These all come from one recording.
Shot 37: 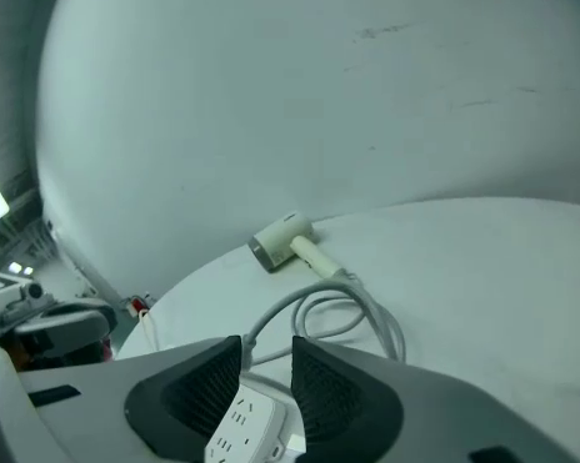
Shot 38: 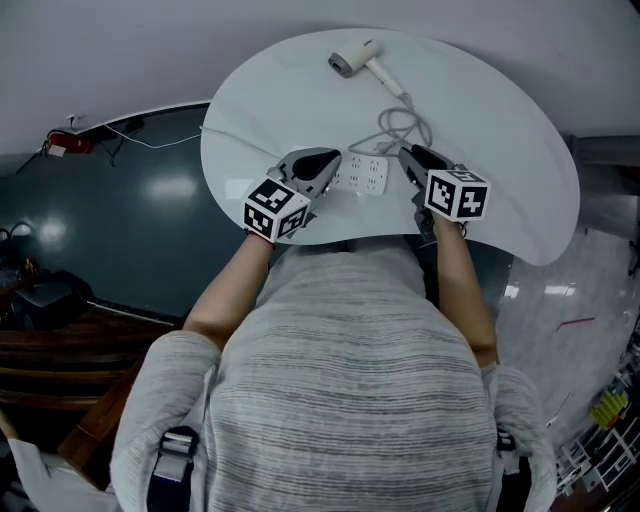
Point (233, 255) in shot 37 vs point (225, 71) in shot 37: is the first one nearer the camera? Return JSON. {"answer": false}
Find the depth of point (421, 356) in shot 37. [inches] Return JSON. {"answer_in": 5.9}
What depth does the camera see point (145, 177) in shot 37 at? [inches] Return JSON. {"answer_in": 21.2}
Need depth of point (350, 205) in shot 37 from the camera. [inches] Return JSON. {"answer_in": 16.1}
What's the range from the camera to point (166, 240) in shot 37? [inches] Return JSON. {"answer_in": 27.7}
